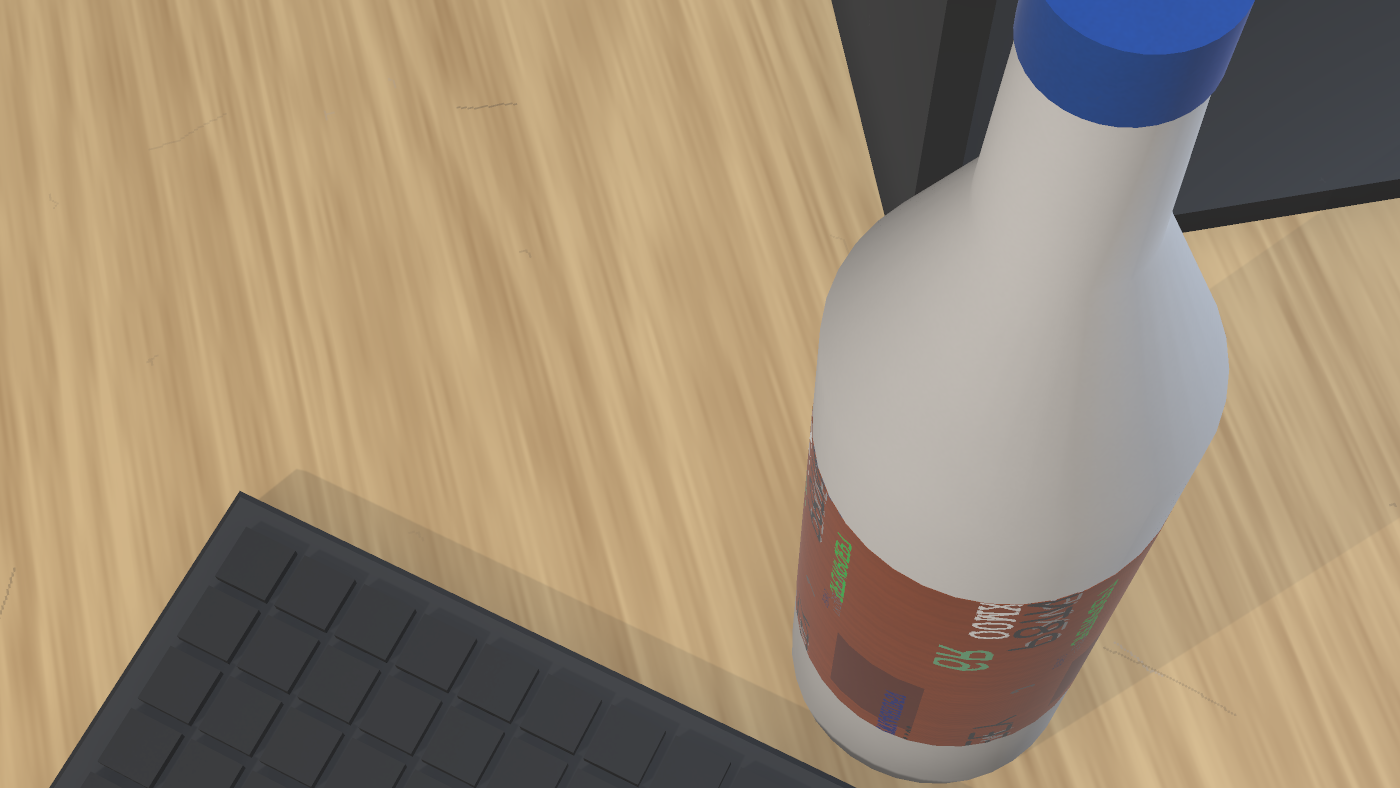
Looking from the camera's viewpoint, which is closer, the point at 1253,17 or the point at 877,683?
the point at 877,683

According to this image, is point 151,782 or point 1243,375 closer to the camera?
point 151,782

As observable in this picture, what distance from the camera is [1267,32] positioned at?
589 mm

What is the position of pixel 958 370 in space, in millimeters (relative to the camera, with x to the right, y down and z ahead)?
(43, -4, 316)

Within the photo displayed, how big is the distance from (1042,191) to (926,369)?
2.08 inches

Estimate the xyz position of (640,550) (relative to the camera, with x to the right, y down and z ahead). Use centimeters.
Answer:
(-1.7, 4.4, 53.3)

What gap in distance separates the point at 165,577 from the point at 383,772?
9.3cm

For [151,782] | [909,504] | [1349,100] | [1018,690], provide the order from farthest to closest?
1. [1349,100]
2. [151,782]
3. [1018,690]
4. [909,504]

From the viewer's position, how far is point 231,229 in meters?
0.579

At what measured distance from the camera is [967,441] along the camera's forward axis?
1.060ft

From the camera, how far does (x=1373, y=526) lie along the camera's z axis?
1.745 feet

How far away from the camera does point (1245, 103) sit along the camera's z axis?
0.578 meters

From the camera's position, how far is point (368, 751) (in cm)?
49.2

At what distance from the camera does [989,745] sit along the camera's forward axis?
0.472 m

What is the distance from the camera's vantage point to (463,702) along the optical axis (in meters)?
0.500

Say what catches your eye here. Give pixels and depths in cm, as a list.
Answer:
- bottle (1012, 397): 31.3 cm

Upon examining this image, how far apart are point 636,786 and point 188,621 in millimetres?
130

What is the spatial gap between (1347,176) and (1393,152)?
17 mm
